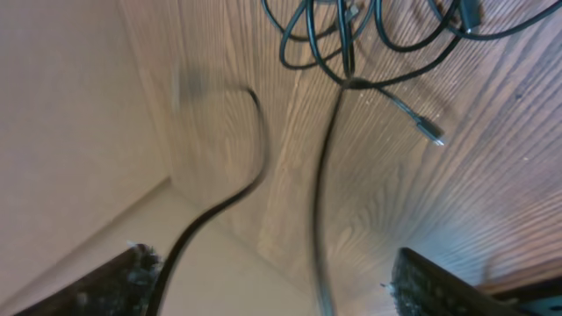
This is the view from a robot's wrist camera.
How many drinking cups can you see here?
There are no drinking cups in view.
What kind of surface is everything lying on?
Things are lying on a brown surface with a wood grain.
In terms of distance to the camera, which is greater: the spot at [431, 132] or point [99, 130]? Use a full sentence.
Out of the spot at [431, 132] and point [99, 130], the one further from the camera is point [99, 130].
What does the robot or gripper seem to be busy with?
It seems to be handling or sorting out some dark cables.
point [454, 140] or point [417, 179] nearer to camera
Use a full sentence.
In the depth comparison of point [454, 140] and point [417, 179], the closer one is point [454, 140].
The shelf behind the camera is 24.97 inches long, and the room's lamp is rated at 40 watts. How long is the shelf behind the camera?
24.97 inches
